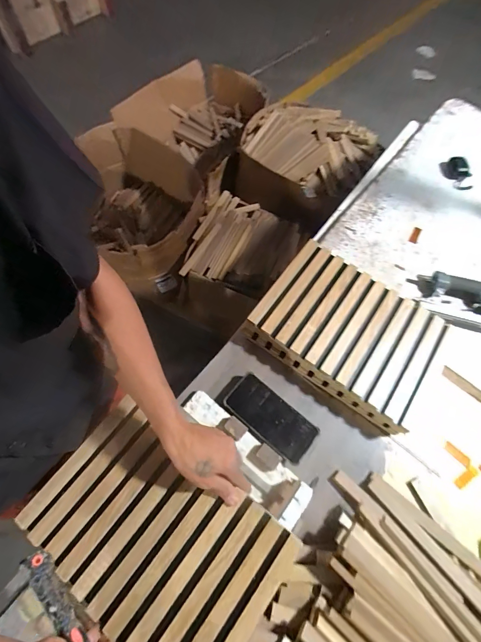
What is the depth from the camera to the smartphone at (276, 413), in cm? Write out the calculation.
Edges: (232, 387), (308, 450)
Actual size parallel to the image plane: about 17.2 cm
Size in the image = sqrt((308 - 232)^2 + (450 - 387)^2) = 99 px
Focal length: about 320 px
Distance from the camera = focal length * actual size / size in the image = 320 * 17.2 / 99 = 55.6 cm
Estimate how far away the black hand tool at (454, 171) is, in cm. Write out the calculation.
Edges: (440, 173), (471, 173)
Actual size parallel to the image plane: about 8.1 cm
Size in the image = 471 - 440 = 31 px
Distance from the camera = focal length * actual size / size in the image = 320 * 8.1 / 31 = 83.6 cm
